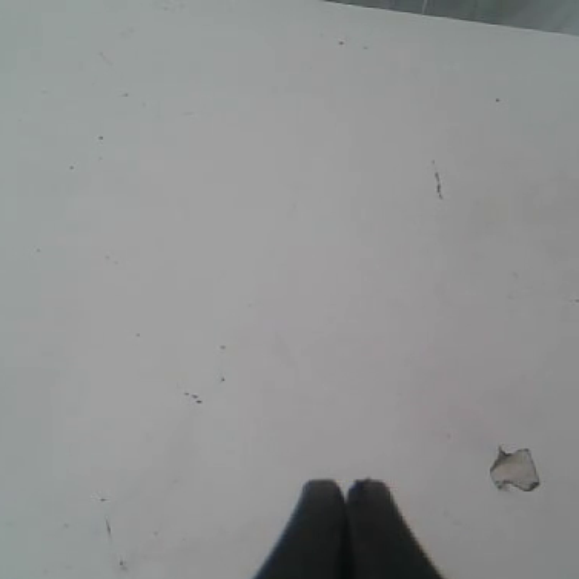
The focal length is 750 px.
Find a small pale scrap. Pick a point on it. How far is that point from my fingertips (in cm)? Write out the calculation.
Where the fingertips would meet: at (344, 535), depth ≈ 12.0 cm
Small pale scrap: at (516, 469), depth ≈ 30.8 cm
Forward = object depth − fingertip depth = 30.8 − 12.0 = 18.8 cm
Right of the fingertips ≈ 7.3 cm
Down from the fingertips ≈ 2.3 cm
Total distance = √(forward² + right² + down²) = √(18.8² + 7.3² + 2.3²) = 20.3 cm
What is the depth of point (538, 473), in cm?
30.8
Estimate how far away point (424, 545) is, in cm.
27.6
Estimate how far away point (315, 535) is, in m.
0.10
